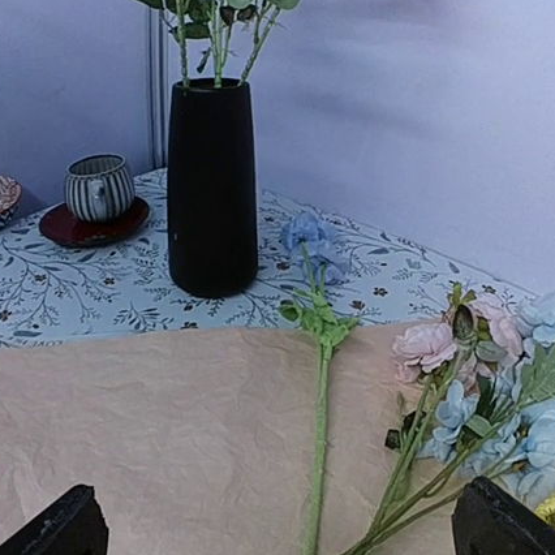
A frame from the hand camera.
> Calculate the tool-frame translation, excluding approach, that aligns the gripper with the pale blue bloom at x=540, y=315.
right by 22 cm / down by 7 cm
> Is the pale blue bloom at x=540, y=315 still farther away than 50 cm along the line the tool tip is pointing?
nope
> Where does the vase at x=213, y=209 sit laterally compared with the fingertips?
left by 6 cm
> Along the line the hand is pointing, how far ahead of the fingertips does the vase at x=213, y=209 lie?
33 cm
